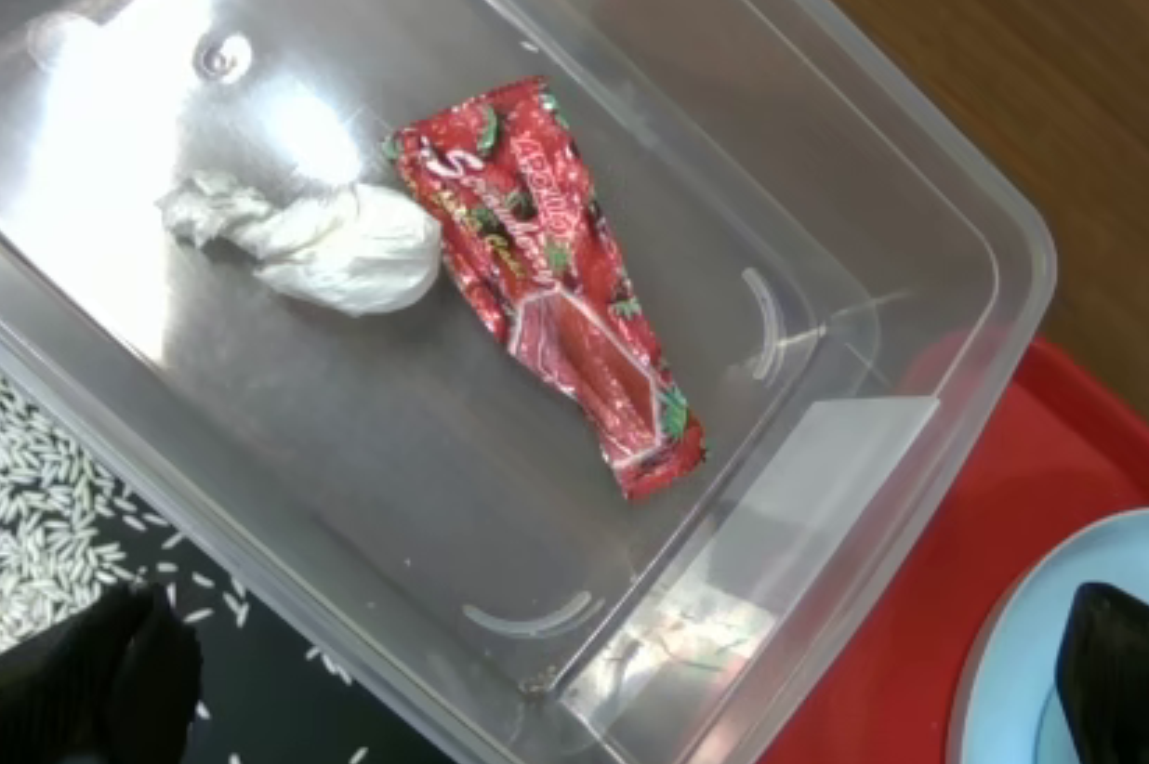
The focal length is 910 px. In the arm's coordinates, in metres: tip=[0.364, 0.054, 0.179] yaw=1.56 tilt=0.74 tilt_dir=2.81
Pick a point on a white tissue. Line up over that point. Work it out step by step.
White tissue: at (344, 249)
Where the gripper would land: (452, 564)
Offset right in the image ≈ -0.037 m
Offset up in the image ≈ 0.085 m
Image right, in the arm's axes = (cos(yaw), sin(yaw)) = (cos(1.56), sin(1.56)) = (0.011, 1.000)
Image up, in the arm's axes = (-sin(yaw), cos(yaw)) = (-1.000, 0.011)
Move = offset right × image right + offset up × image up = -0.037 × (0.011, 1.000) + 0.085 × (-1.000, 0.011) = (-0.085, -0.036) m
New position = tip + move = (0.364, 0.054) + (-0.085, -0.036) = (0.279, 0.018) m
Length of the move = √((-0.085)² + (-0.036)²) = 0.092 m
Lined up to begin with (within 0.02 m)? 0.092 ≥ 0.02, so no
